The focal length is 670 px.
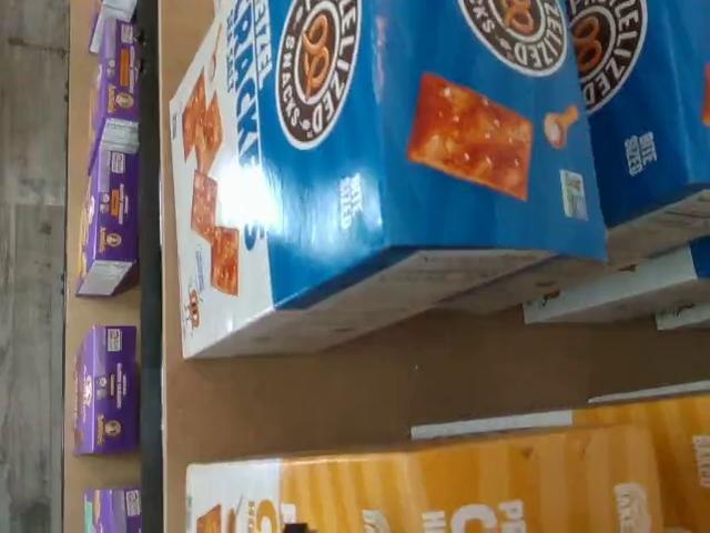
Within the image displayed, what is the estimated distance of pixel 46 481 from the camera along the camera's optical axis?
3.066 ft

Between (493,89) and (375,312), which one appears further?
(375,312)

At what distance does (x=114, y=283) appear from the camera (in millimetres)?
886

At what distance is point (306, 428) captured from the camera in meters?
0.358

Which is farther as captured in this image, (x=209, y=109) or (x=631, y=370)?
(x=631, y=370)

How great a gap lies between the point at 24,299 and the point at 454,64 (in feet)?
3.154

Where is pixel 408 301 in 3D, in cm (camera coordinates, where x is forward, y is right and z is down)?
(23.7, 1.6, 0.8)

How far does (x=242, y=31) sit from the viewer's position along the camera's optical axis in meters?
0.259

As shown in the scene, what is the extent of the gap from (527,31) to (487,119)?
0.035 metres

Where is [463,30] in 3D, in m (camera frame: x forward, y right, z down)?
(0.176, 0.026, -0.065)

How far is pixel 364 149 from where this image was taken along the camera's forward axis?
171 mm

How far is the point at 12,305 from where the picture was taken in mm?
969

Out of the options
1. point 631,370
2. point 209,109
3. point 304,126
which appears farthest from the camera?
point 631,370

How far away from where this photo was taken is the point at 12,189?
1.009m

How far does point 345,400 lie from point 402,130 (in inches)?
9.19

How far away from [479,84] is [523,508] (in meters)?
0.103

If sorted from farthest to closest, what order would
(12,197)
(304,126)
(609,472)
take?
(12,197) → (304,126) → (609,472)

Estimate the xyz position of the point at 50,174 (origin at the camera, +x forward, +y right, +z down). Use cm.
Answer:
(103.9, -48.4, -16.0)

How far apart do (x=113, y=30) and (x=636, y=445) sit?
861 millimetres

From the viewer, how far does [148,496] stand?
35.6cm

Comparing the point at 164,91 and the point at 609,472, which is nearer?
the point at 609,472

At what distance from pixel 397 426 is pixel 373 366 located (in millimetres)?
37

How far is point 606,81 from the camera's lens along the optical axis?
252 mm
